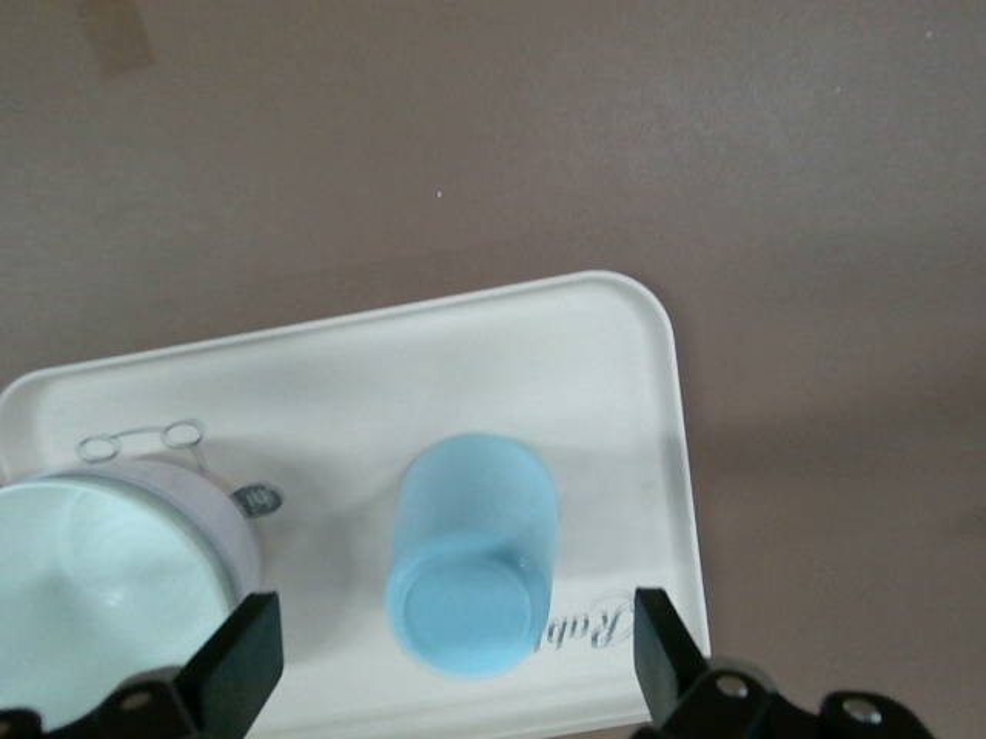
Q1. Looking at the light blue cup seen at (470, 553), how wide is it?
A1. 5.8 cm

Q2. Estimate how far from the lens the pale bowl seen at (108, 578) is.
A2. 27.1 cm

Q3. How far away does the light blue cup seen at (470, 553) sit from the point where this was shot?
A3. 19.3 cm

